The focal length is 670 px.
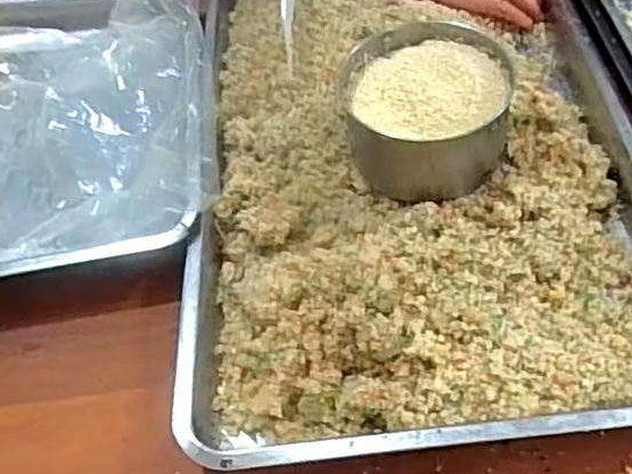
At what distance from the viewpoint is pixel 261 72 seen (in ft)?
2.13

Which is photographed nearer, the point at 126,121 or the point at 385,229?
the point at 385,229

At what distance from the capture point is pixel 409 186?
540 mm

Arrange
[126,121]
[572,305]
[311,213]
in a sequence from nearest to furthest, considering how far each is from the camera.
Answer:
[572,305] < [311,213] < [126,121]

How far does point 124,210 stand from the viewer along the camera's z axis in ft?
1.83

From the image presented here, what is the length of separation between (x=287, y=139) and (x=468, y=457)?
0.996ft

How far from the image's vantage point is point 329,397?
1.535 ft

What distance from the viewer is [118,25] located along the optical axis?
2.311 feet

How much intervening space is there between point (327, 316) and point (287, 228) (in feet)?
0.32

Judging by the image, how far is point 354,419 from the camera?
0.47 meters

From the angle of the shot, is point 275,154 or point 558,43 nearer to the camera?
point 275,154

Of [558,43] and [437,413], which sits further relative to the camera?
[558,43]

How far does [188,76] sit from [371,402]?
1.180 feet

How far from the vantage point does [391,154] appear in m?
0.52

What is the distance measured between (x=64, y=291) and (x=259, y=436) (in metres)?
0.27

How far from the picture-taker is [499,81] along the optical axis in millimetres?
530

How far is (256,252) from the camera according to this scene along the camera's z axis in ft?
1.82

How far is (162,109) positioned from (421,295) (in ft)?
1.04

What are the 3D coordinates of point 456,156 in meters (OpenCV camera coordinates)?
(0.111, -0.064, 0.522)

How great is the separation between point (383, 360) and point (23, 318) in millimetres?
354

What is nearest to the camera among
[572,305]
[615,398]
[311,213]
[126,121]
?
[615,398]

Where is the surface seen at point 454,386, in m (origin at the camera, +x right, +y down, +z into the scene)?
(0.099, 0.107, 0.467)

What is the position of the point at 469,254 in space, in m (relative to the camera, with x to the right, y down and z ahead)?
(0.118, 0.014, 0.505)
